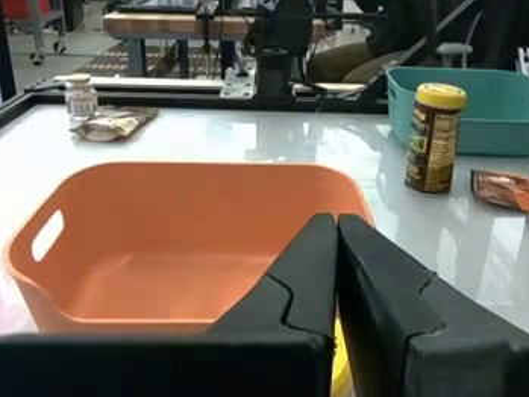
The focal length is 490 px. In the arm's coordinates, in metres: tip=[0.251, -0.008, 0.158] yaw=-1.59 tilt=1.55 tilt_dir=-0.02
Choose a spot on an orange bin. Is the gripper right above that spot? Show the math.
Orange bin: at (170, 240)
Going straight down, the gripper lands: below the picture
Gap right in the picture ≈ -0.105 m
Gap up in the picture ≈ 0.234 m
Picture right, in the arm's axes = (cos(yaw), sin(yaw)) = (cos(-1.59), sin(-1.59)) = (-0.019, -1.000)
Picture up, in the arm's axes = (-sin(yaw), cos(yaw)) = (1.000, -0.019)
Move = gap right × picture right + gap up × picture up = -0.105 × (-0.019, -1.000) + 0.234 × (1.000, -0.019) = (0.236, 0.101) m
New position = tip + move = (0.251, -0.008) + (0.236, 0.101) = (0.487, 0.093) m
Distance to move = √(0.236² + 0.101²) = 0.257 m
Lined up (within 0.02 m)? 0.257 ≥ 0.02, so no
